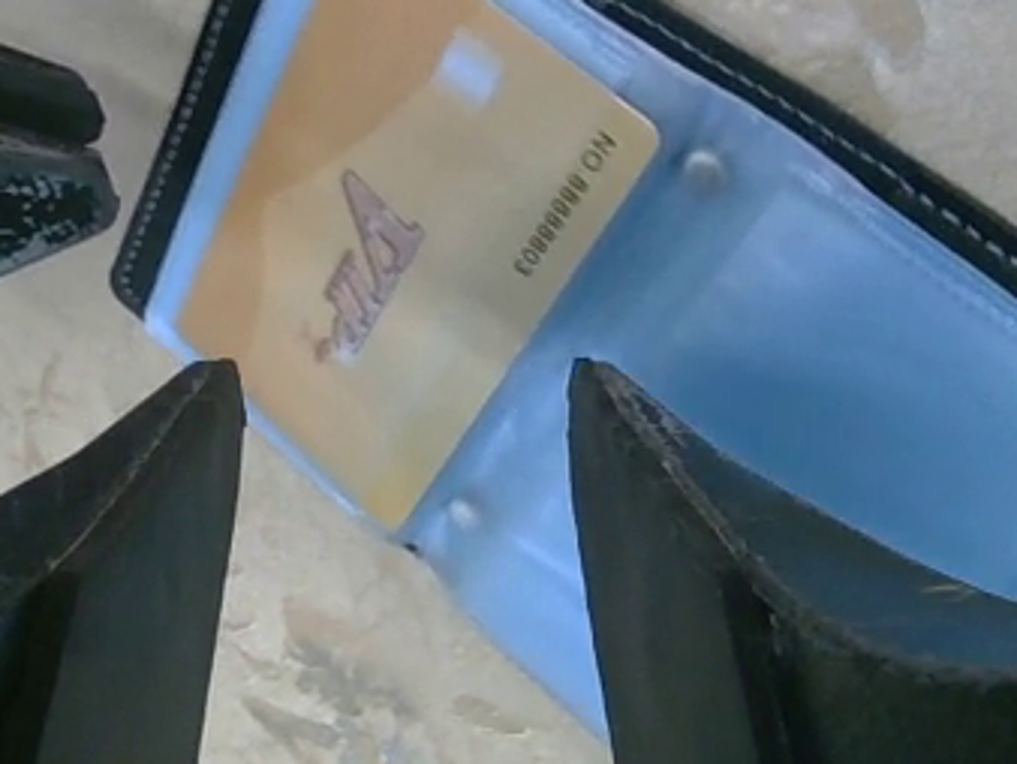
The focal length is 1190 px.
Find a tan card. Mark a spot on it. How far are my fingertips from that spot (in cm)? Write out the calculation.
Where the fingertips would meet: pixel (398, 389), depth: about 14.9 cm
Tan card: pixel (434, 169), depth: about 17.2 cm
Forward = object depth - fingertip depth = 17.2 - 14.9 = 2.3 cm
Right of the fingertips: about 0.5 cm
Down from the fingertips: about -2.9 cm
Total distance = sqrt(forward^2 + right^2 + down^2) = sqrt(2.3^2 + 0.5^2 + (-2.9)^2) = 3.7 cm
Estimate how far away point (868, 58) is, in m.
0.144
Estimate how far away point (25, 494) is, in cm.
9.9
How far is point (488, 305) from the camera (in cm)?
17.5
